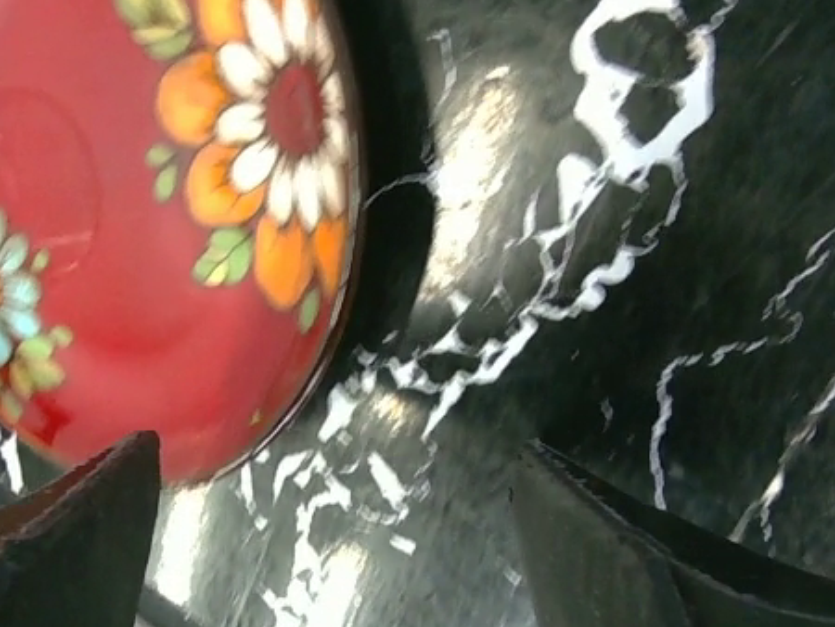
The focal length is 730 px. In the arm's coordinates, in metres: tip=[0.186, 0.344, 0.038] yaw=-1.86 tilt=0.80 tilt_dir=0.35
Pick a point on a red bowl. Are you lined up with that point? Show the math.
Red bowl: pixel (108, 190)
Spot straight below the gripper: (387, 423)
Error right in the image ≈ -0.075 m
Error up in the image ≈ 0.054 m
Image right, in the arm's axes = (cos(yaw), sin(yaw)) = (cos(-1.86), sin(-1.86)) = (-0.285, -0.958)
Image up, in the arm's axes = (-sin(yaw), cos(yaw)) = (0.958, -0.285)
Move = error right · image right + error up · image up = -0.075 · (-0.285, -0.958) + 0.054 · (0.958, -0.285) = (0.073, 0.056) m
Target = tip + move = (0.186, 0.344) + (0.073, 0.056) = (0.259, 0.400) m
Length of the move = √(0.073² + 0.056²) = 0.092 m
Lined up (within 0.02 m)? 0.092 ≥ 0.02, so no
